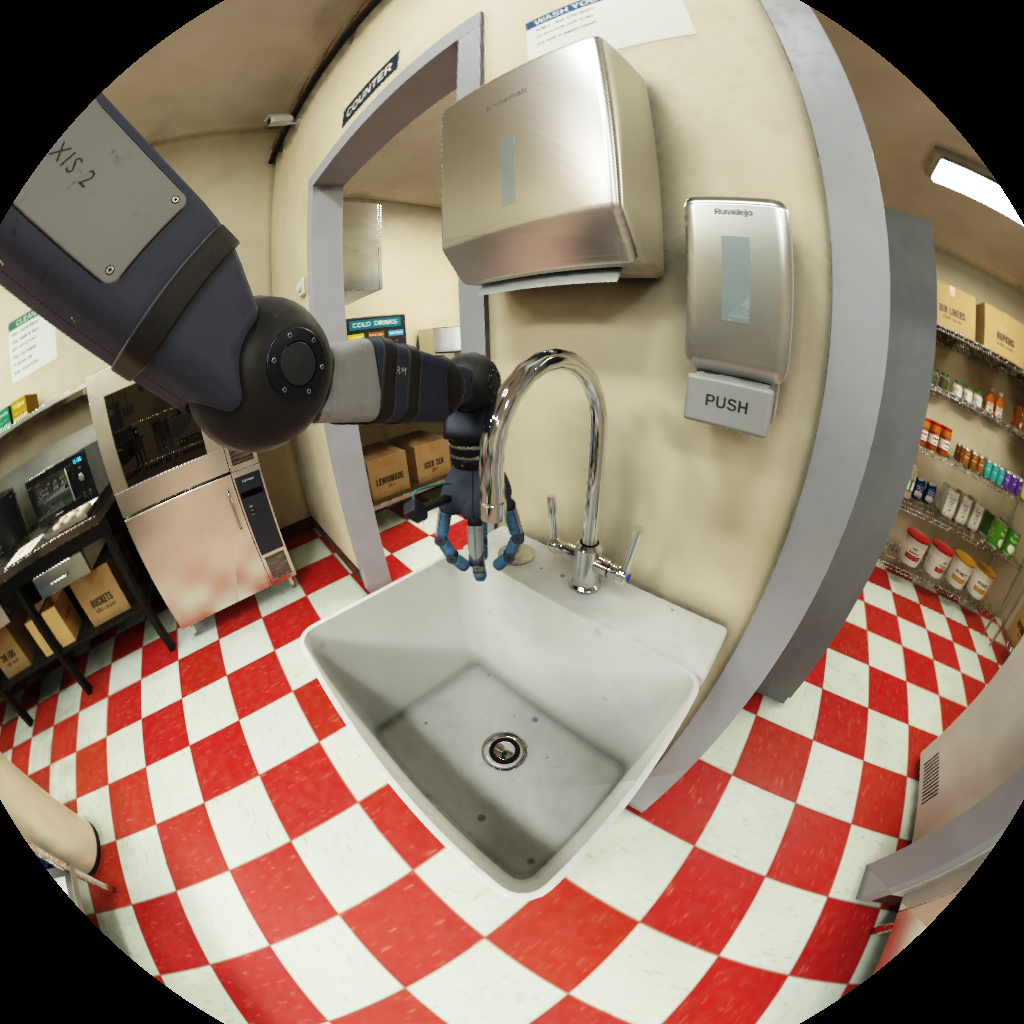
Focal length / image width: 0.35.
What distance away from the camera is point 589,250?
0.31 metres

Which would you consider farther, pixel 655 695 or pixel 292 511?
pixel 292 511

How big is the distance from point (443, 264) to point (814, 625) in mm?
3396

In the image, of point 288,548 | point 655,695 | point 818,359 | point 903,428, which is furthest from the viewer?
point 288,548

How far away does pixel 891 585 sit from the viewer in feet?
4.82

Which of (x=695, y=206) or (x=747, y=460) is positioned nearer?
(x=695, y=206)

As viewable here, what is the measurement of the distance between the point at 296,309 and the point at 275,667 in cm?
174.4

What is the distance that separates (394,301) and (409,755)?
9.315ft

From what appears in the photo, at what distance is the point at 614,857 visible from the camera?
26.16 inches

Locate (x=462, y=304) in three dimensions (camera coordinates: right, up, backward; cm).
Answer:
(-9.3, 39.0, -58.4)

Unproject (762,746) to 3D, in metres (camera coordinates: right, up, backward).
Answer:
(0.953, -0.892, -0.896)

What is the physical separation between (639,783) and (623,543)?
0.36 m

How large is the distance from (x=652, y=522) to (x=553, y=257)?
0.39 meters

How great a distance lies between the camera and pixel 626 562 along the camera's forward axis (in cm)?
47.7

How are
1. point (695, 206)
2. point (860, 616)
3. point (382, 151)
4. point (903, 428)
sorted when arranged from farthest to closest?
point (860, 616)
point (382, 151)
point (903, 428)
point (695, 206)

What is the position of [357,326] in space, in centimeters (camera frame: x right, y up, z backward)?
(-92.7, 111.3, -178.5)

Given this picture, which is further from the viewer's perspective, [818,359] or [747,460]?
[747,460]

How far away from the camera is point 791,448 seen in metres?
0.32

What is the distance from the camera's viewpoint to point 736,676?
0.45 meters

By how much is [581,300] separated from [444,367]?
27.7cm

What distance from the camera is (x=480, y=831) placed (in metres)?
0.43

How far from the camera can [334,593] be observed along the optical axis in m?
1.80

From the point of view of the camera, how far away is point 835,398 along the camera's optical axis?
9.95 inches
